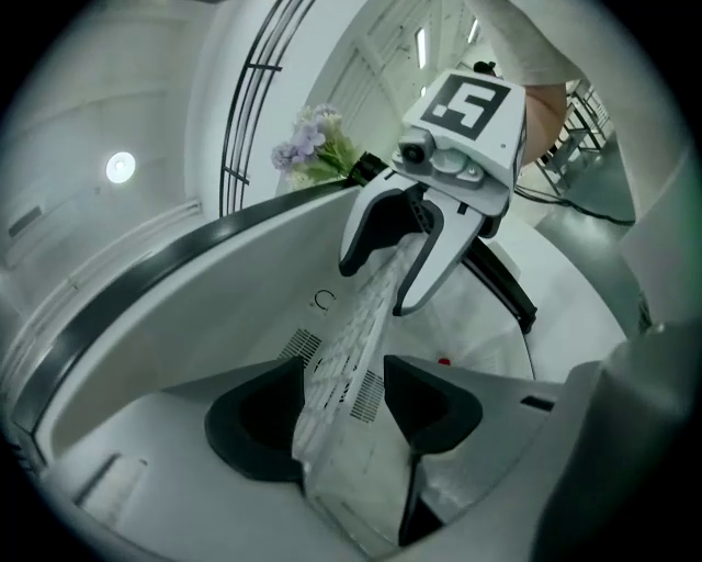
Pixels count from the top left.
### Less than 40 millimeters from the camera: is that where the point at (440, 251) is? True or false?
False

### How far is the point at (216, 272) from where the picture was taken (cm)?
7.9 centimeters

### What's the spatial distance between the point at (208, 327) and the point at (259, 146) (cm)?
254.3 centimeters

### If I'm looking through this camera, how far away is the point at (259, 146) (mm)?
1629 millimeters

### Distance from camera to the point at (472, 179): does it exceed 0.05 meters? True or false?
True

